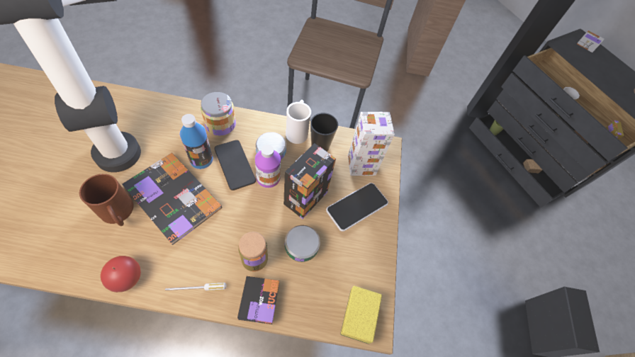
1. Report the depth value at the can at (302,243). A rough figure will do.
86 centimetres.
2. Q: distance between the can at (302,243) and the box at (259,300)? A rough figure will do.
16 centimetres.
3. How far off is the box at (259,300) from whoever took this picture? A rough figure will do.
79 centimetres.
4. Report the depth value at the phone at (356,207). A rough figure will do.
96 centimetres.
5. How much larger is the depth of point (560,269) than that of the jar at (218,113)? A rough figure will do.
93 centimetres.
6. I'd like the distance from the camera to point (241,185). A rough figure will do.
96 centimetres.
